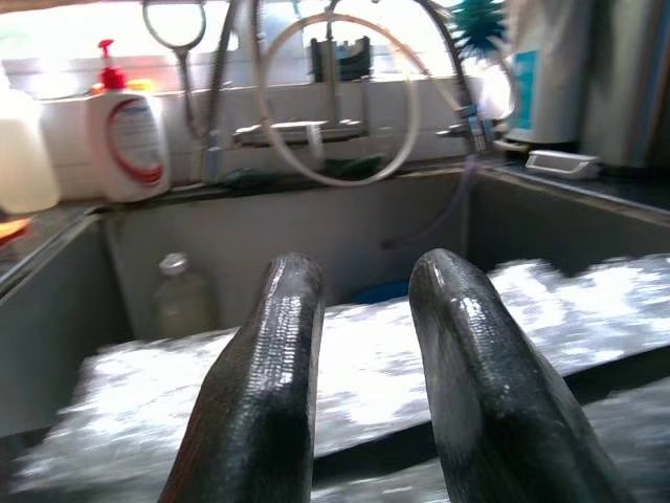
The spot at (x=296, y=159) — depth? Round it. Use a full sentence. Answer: The distance from the camera to the spot at (x=296, y=159) is 58 cm.
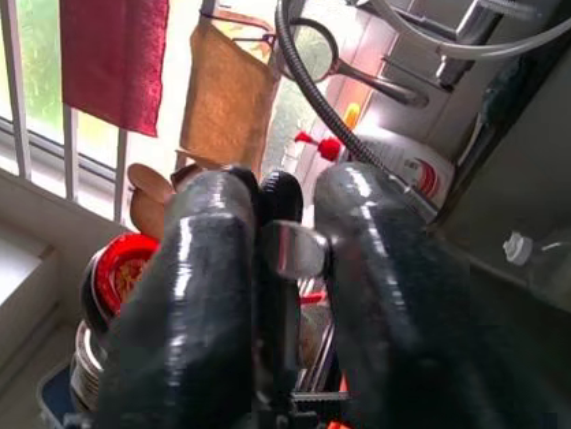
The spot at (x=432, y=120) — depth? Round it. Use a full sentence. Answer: The distance from the camera to the spot at (x=432, y=120) is 63 cm.
